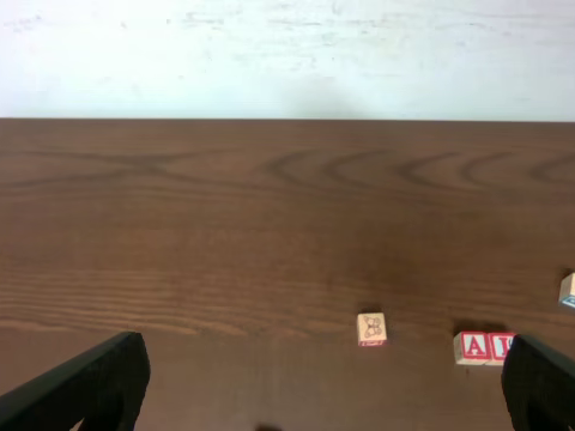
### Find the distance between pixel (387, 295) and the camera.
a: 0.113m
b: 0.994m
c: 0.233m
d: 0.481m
d

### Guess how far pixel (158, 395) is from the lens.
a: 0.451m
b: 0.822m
a

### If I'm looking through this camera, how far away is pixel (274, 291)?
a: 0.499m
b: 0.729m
a

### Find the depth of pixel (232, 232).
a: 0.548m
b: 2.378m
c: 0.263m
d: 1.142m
a

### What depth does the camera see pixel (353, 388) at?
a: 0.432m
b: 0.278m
a

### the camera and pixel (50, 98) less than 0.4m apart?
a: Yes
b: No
b

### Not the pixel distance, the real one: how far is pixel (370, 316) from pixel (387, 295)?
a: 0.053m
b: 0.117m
a

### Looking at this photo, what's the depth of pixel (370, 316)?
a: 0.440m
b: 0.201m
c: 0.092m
a

